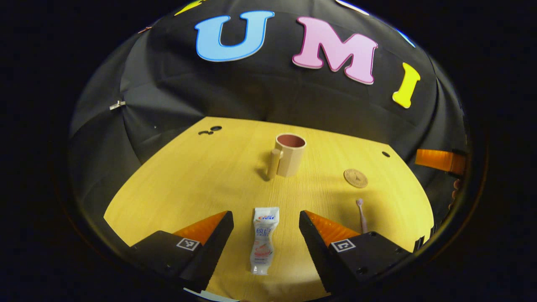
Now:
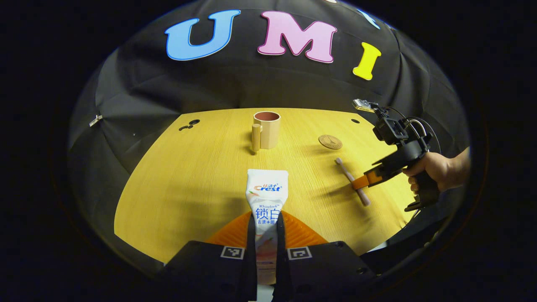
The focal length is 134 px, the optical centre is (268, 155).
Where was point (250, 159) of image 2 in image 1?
[262, 185]
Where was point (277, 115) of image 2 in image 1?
[302, 141]
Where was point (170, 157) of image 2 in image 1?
[180, 162]
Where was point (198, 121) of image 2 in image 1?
[220, 127]
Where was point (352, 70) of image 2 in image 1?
[392, 95]
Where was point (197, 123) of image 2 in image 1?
[219, 131]
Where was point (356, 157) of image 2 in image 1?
[378, 199]
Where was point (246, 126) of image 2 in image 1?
[268, 145]
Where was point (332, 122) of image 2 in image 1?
[362, 151]
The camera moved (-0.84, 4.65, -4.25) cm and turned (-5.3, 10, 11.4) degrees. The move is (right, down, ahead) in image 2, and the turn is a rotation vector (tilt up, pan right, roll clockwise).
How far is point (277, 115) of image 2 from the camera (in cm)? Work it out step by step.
In image 1: (302, 141)
Lens distortion: too large to triangulate
Estimated depth: about 37.4 cm
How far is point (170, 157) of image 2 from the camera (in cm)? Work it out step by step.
In image 1: (180, 162)
Lens distortion: too large to triangulate
Estimated depth: about 34.7 cm
